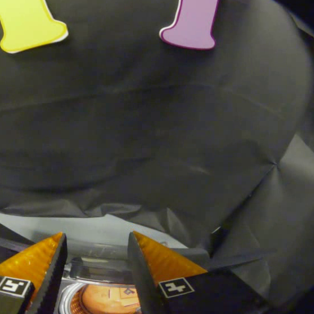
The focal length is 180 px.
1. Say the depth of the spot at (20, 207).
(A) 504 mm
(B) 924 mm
B
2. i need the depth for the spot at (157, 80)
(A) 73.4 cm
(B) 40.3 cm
B
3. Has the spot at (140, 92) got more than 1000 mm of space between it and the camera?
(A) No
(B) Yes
A
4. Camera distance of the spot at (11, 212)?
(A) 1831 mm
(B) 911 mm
B
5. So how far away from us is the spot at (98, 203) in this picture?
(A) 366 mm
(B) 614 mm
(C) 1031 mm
C
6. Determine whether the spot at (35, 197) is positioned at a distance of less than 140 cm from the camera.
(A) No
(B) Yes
B
